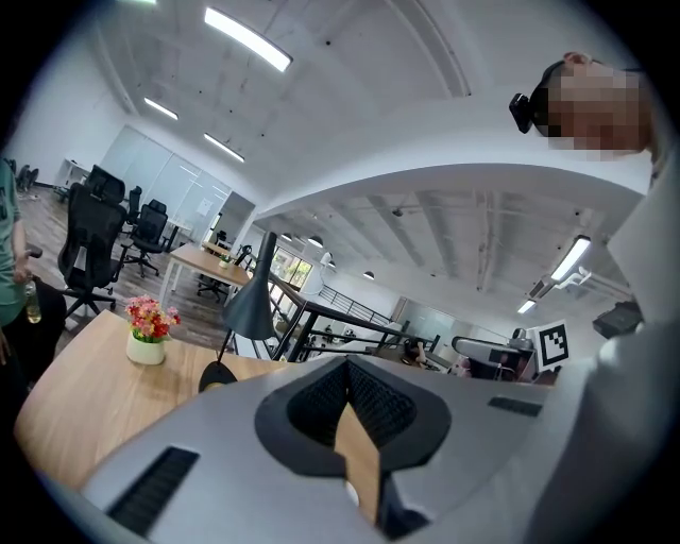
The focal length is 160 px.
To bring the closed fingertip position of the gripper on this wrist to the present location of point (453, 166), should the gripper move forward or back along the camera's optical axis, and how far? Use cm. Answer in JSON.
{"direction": "forward", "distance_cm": 62.3}

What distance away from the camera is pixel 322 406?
0.073 meters

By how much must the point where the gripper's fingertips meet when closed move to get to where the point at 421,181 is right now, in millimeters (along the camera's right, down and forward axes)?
(556, -718, 868)

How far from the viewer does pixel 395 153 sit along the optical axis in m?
1.185

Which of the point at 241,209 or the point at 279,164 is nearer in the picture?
the point at 279,164

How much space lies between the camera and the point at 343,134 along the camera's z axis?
2229 mm

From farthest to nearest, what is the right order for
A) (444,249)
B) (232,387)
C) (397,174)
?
(444,249), (397,174), (232,387)

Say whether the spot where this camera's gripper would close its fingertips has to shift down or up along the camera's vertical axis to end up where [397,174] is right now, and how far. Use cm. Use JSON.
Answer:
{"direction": "up", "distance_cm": 79.5}

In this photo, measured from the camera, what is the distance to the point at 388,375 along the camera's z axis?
7.5 cm

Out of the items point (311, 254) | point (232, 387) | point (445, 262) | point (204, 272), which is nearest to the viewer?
point (232, 387)

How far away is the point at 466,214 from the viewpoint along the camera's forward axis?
7.588 ft

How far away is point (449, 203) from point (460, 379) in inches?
127.06

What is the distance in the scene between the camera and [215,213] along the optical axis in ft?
12.296

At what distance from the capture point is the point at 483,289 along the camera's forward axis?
418.6 centimetres

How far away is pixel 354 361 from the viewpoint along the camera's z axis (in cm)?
9.5

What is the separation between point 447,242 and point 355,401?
422.9cm

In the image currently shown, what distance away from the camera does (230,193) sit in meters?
3.860

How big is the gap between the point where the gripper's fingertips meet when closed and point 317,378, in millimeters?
41

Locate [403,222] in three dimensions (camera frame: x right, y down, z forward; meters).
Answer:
(1.490, -1.263, 3.652)

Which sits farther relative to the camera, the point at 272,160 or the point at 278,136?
the point at 272,160

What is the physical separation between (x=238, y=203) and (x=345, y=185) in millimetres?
4437

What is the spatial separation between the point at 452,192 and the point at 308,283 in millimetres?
5837

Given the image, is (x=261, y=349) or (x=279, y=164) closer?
(x=261, y=349)

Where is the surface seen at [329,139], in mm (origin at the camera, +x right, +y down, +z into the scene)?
(-219, -2511, 2464)

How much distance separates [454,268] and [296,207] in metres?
4.536

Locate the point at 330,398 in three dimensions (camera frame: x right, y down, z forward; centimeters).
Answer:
(-0.6, 7.3, 8.0)

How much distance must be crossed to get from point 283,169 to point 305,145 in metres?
1.546
